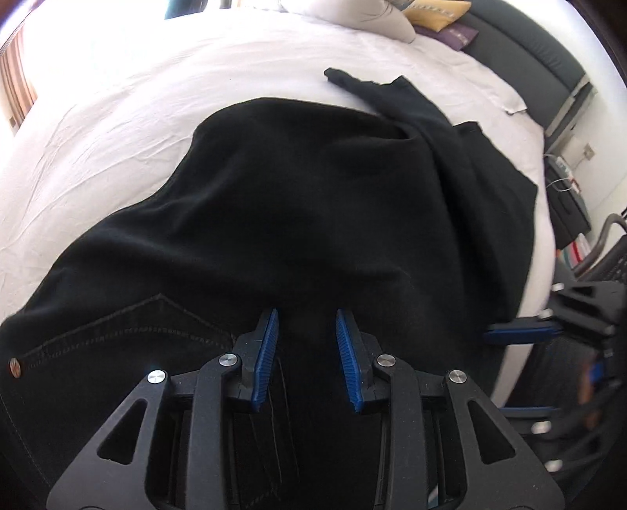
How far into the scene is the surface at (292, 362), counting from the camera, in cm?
12.5
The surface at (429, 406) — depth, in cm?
6.5
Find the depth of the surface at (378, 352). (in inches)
3.4
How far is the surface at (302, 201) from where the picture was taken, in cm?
14.5
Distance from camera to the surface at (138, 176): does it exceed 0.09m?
yes
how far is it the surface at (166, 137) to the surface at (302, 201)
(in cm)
22.8
